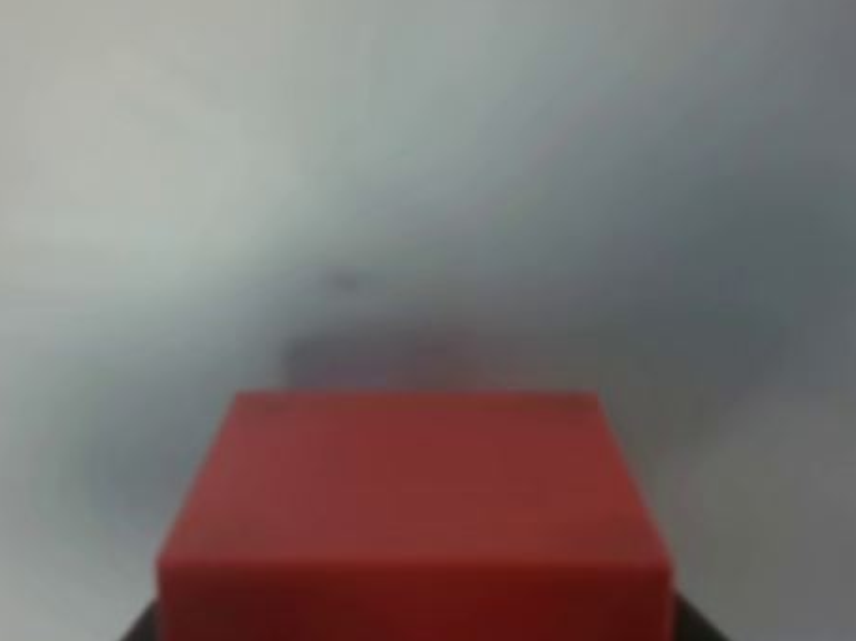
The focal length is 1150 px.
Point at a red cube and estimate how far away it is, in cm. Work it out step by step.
Location: (413, 602)
Endpoints: (159, 600), (672, 600)
Span in the image = 672 - 159 = 513 px
Physical span ≈ 4.5 cm
Distance from the camera = focal length × physical span / span in the image = 1150 × 4.5 / 513 = 10.1 cm
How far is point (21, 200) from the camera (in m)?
0.127
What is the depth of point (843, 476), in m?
0.132
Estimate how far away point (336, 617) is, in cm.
10.1
